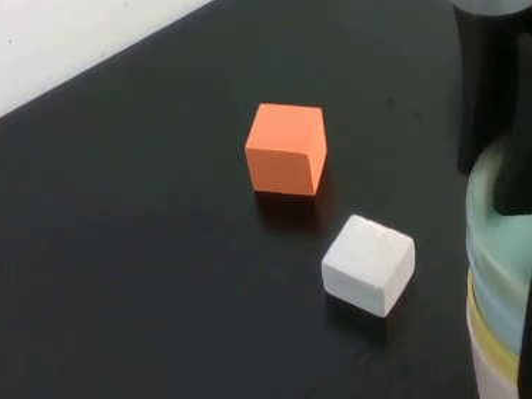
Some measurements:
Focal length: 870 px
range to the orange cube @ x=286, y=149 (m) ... 0.467
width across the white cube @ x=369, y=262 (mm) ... 43
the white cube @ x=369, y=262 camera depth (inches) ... 16.4
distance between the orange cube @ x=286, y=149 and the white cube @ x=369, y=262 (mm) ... 81
